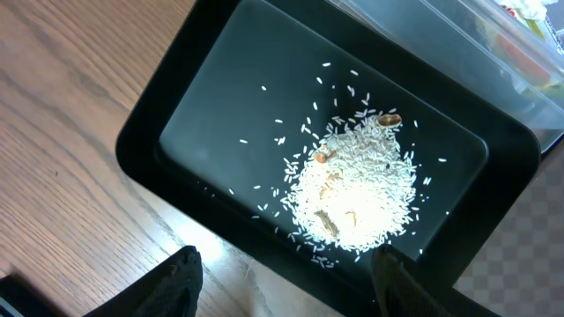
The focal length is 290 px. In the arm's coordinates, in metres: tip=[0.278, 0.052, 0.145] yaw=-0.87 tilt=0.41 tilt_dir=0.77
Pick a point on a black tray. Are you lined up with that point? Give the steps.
Black tray: pixel (211, 114)
Spot straight below the gripper: (288, 189)
Gap right in the image ~ -0.067 m
Gap up in the image ~ 0.063 m
Image right, in the arm's axes = (cos(yaw), sin(yaw)) = (cos(-0.87), sin(-0.87)) = (0.645, -0.764)
Image up, in the arm's axes = (-sin(yaw), cos(yaw)) = (0.764, 0.645)
Move = gap right * image right + gap up * image up = -0.067 * (0.645, -0.764) + 0.063 * (0.764, 0.645) = (0.005, 0.092) m
Goal = tip + move = (0.278, 0.052) + (0.005, 0.092) = (0.283, 0.144) m
Length of the move = sqrt(0.005**2 + 0.092**2) = 0.092 m
Lined up (within 0.02 m)? 0.092 >= 0.02, so no
